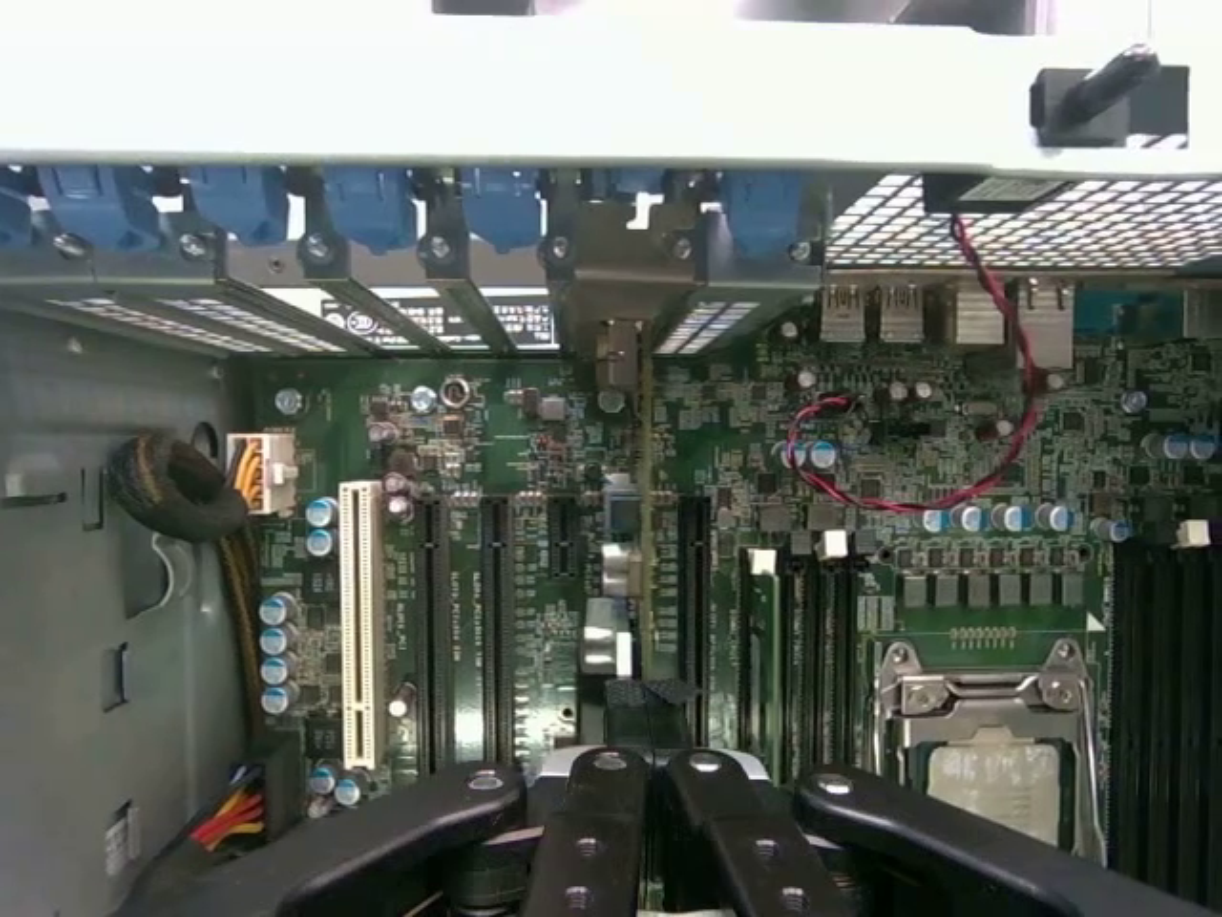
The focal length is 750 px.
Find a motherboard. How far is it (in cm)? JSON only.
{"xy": [545, 535], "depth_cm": 23.7}
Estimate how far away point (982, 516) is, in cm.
24.1
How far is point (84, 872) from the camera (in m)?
0.16
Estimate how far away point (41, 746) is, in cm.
15.1
